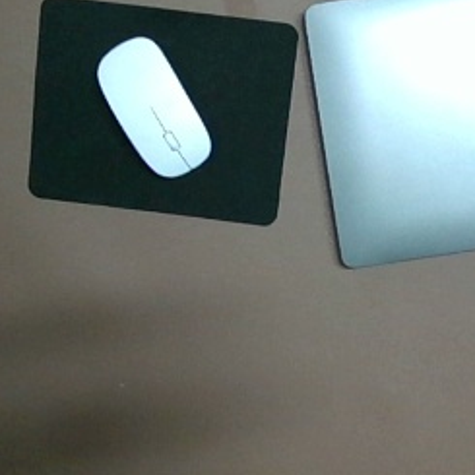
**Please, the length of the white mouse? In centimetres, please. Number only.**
11.4

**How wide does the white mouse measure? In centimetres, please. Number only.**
5.6

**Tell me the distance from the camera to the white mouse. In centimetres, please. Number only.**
58.8

